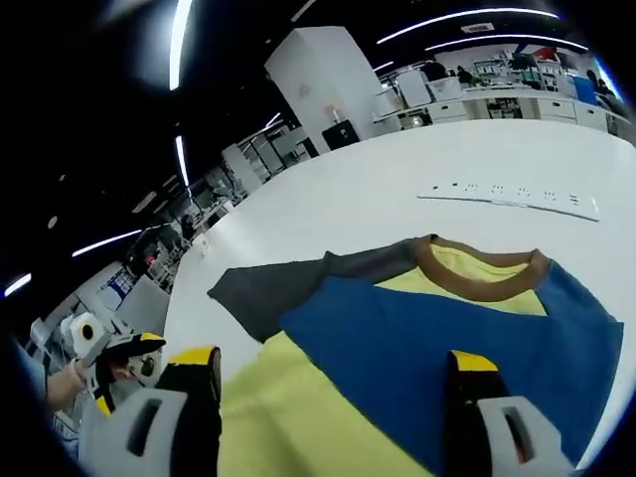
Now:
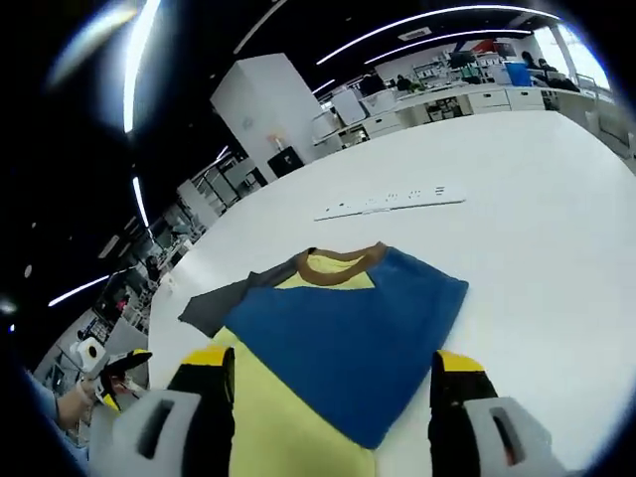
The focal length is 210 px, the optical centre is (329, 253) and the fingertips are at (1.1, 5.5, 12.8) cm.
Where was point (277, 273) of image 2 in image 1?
[378, 262]
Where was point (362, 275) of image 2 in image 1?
[528, 295]
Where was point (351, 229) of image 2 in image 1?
[476, 218]
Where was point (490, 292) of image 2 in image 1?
out of view
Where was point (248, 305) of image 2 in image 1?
[331, 305]
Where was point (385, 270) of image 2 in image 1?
[552, 292]
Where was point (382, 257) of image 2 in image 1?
[546, 272]
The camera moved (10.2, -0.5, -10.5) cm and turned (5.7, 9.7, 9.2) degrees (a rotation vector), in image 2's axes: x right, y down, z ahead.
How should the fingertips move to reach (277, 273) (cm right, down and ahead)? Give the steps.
Match in image 1: (378, 262)
Lens distortion: small
Corrected for the turn = (378, 262) rotated by (-5.7, -9.7, -9.2) degrees = (344, 278)
Parallax in x = 344 - 277 = 67 px
Pixels from centre = 344 - 329 = 15 px
Depth = (focal length × move right - pixels from centre × move ahead) / parallax = (210 × 10.2 - 15 × (-10.5)) / 67 = (2142 - (-157.5)) / 67 = 2299.5 / 67 = 34.3 cm
Right of the camera ≈ -8.6 cm
Down from the camera ≈ 3.4 cm
From the fingertips = (right, down, depth) - fingertips = (-8.6, 3.4, 34.3) - (1.1, 5.5, 12.8) = (-9.7, -2.1, 21.5) cm
Is that point where the fingertips would close? no
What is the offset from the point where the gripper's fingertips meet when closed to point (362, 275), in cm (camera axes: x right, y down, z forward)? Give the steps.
Match in image 1: (528, 295)
Lens distortion: too large to triangulate
Depth by eye ≈ 23.4 cm
Right of the camera = (x - centre x) × depth / focal length = (362 - 329) × 23.4 / 210 = 3.7 cm
Down from the camera = (y - centre y) × depth / focal length = (275 - 253) × 23.4 / 210 = 2.5 cm
From the fingertips = (right, down, depth) - fingertips = (3.7, 2.5, 23.4) - (1.1, 5.5, 12.8) = (2.6, -3.0, 10.6) cm
Is that point where the fingertips would close? no
